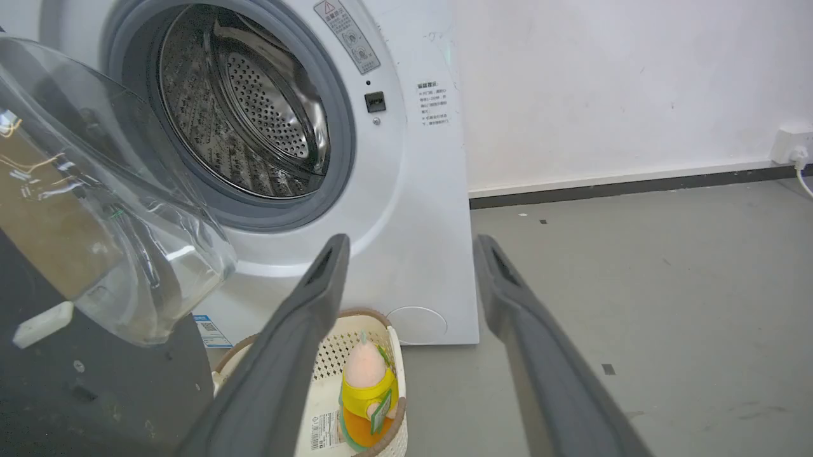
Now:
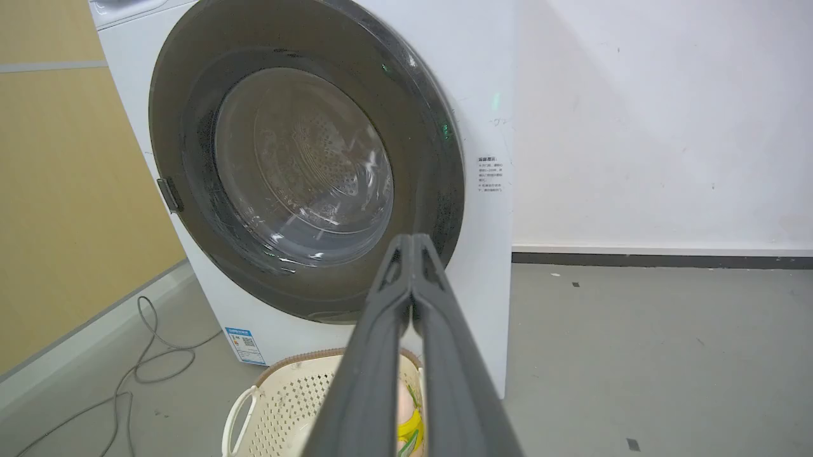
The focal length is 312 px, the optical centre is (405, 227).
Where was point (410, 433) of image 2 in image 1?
[383, 393]
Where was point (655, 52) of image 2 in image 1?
out of view
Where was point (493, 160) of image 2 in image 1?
[434, 85]
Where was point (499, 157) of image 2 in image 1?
[441, 80]
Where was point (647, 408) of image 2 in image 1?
[619, 331]
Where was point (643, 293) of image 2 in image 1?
[608, 222]
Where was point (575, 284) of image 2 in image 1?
[543, 221]
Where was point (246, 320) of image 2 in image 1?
[202, 305]
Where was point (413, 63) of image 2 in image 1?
out of view
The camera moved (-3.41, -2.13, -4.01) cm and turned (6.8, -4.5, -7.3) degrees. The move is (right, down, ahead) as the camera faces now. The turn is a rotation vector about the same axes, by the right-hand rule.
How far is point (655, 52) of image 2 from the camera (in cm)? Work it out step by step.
Same point in image 1: out of view, so can't triangulate
Estimated depth ~ 68.7 cm
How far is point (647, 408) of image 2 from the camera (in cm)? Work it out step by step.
Same point in image 1: (619, 331)
Lens distortion: too large to triangulate
Estimated depth ~ 55.9 cm
